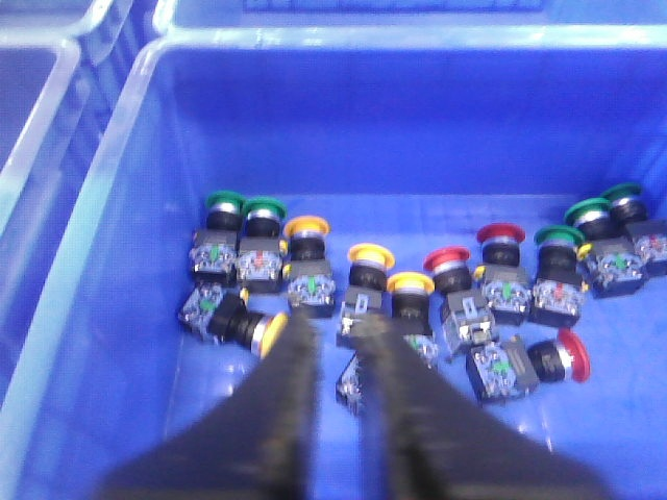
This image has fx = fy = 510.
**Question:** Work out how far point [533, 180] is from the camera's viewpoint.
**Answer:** 46.4 cm

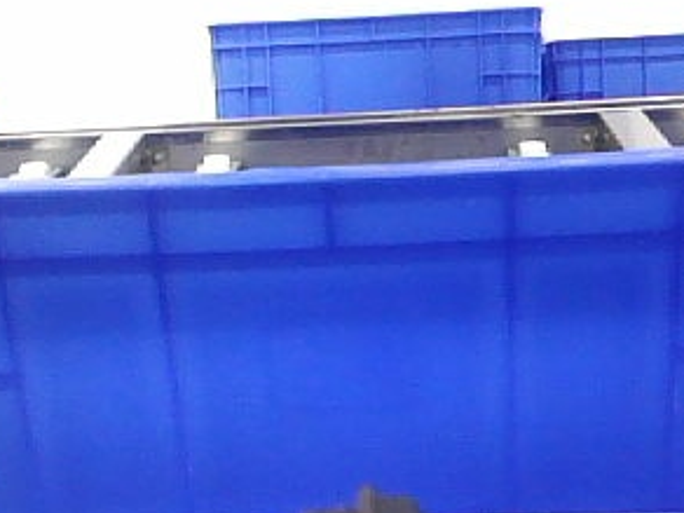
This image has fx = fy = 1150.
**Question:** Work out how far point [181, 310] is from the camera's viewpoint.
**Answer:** 46.3 cm

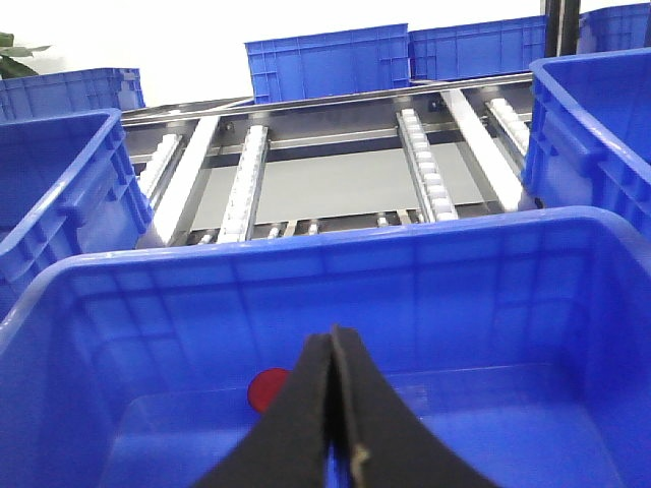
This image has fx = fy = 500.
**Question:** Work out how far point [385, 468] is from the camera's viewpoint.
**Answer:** 6.5 cm

